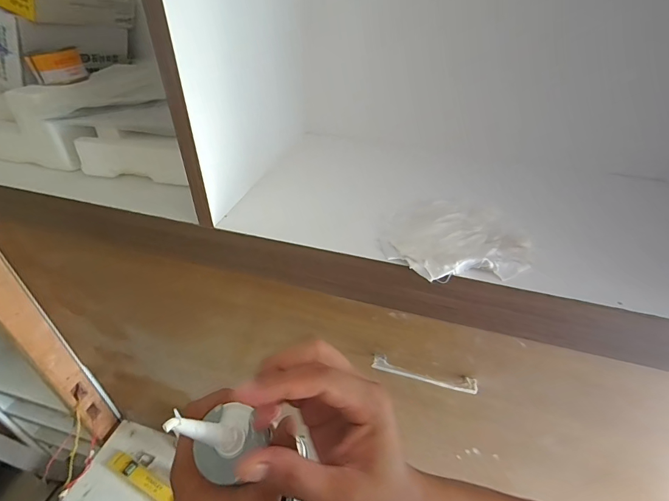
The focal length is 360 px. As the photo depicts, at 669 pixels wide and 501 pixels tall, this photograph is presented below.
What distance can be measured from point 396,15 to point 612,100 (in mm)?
395

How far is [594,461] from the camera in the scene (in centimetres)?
70.7

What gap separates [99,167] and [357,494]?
59.0 centimetres

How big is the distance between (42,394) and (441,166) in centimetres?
171.6

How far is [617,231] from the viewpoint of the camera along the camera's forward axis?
478 mm

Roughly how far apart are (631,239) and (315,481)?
502 millimetres

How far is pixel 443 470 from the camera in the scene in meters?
0.864

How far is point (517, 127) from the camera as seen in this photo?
519mm

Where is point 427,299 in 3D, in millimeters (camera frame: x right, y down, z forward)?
(118, 62, 457)

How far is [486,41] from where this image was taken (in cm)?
50.9

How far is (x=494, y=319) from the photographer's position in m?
0.444

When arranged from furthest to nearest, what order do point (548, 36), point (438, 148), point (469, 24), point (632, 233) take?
point (438, 148), point (469, 24), point (632, 233), point (548, 36)

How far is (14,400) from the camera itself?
141.0 centimetres

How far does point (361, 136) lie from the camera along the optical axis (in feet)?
2.462

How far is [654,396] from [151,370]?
1.149 metres

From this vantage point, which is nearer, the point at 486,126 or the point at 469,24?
the point at 469,24

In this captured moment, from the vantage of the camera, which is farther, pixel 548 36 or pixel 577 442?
pixel 577 442

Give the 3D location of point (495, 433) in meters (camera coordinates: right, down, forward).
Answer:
(0.337, 0.382, 0.749)

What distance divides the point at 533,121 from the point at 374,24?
0.329 metres

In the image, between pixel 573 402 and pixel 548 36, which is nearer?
pixel 548 36

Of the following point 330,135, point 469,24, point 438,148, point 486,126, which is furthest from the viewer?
point 330,135

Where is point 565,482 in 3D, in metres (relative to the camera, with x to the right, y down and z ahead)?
(0.487, 0.490, 0.755)

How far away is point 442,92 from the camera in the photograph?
0.631m
